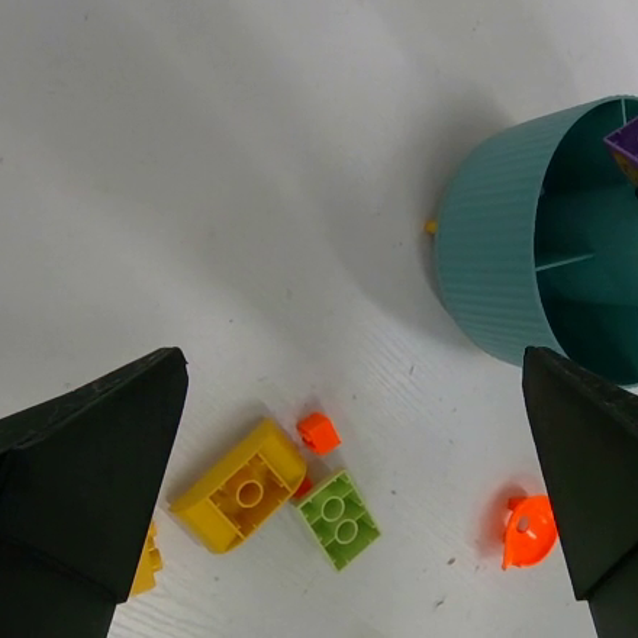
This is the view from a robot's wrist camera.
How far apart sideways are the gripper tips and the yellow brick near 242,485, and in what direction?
left: 55 millimeters
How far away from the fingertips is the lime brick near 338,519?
178 millimeters
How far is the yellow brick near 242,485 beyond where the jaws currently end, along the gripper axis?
18 millimeters
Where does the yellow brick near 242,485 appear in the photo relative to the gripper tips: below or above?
below
